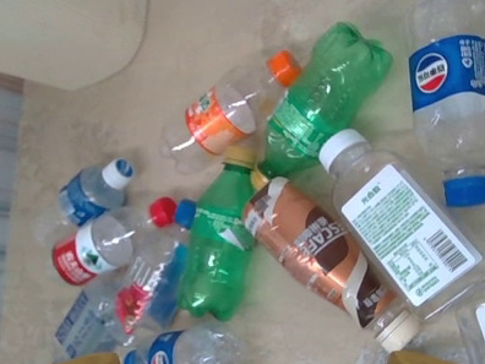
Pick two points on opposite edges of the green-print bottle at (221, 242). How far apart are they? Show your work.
True size ≈ 15.3 cm
Endpoints: (209, 311), (238, 147)
Apparent size = √((238 - 209)² + (311 - 147)²) = 167 px
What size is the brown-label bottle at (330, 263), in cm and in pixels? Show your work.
True size ≈ 13.4 cm
Endpoints: (258, 191), (379, 312)
Apparent size = √((379 - 258)² + (312 - 191)²) = 171 px
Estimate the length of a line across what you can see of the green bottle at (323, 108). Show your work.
True size ≈ 5.6 cm
Endpoints: (291, 87), (348, 125)
Apparent size = √((348 - 291)² + (125 - 87)²) = 69 px
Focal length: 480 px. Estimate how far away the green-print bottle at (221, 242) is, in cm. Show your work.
Distance from the camera = focal length · true size / apparent size = 480 · 15.3 / 167 = 44.0 cm
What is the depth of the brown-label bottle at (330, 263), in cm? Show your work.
Distance from the camera = focal length · true size / apparent size = 480 · 13.4 / 171 = 37.6 cm
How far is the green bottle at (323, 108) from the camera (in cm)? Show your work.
Distance from the camera = focal length · true size / apparent size = 480 · 5.6 / 69 = 39.0 cm
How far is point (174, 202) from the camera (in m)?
0.53
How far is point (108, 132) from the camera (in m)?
0.64
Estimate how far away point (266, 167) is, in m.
0.44
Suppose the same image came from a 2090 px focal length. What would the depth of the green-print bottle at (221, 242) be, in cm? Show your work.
Distance from the camera = focal length · true size / apparent size = 2090 · 15.3 / 167 = 191.5 cm
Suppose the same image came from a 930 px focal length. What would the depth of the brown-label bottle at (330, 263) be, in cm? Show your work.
Distance from the camera = focal length · true size / apparent size = 930 · 13.4 / 171 = 72.9 cm
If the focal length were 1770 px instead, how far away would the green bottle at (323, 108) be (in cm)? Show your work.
Distance from the camera = focal length · true size / apparent size = 1770 · 5.6 / 69 = 143.7 cm
